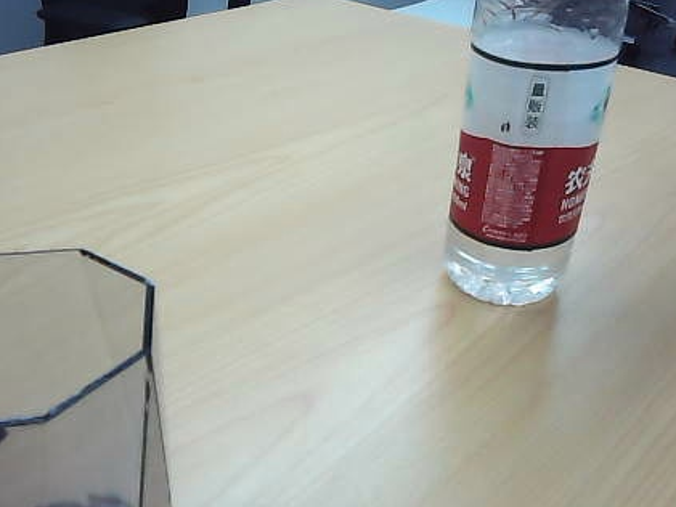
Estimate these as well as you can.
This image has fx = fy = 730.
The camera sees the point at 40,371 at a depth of 0.235 meters.
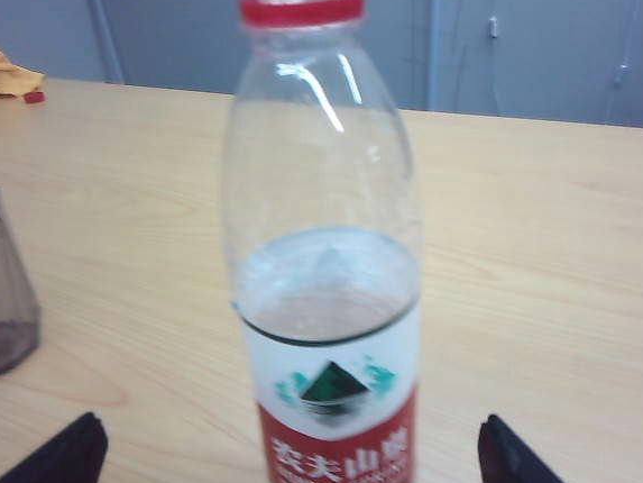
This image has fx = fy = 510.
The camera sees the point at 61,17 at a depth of 2.271 meters.
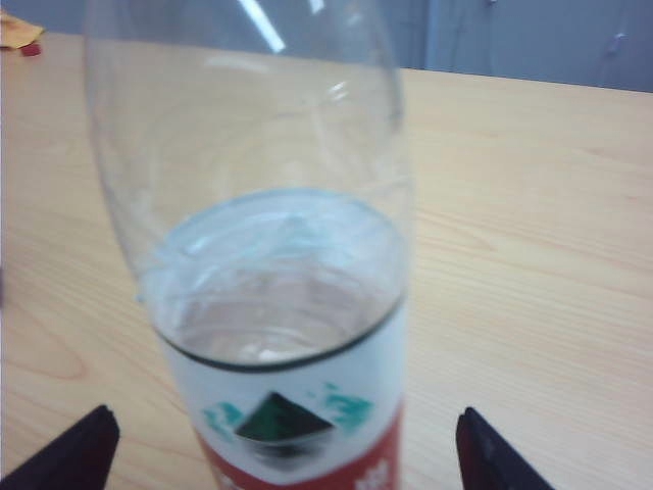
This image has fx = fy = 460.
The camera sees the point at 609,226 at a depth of 0.334 meters.
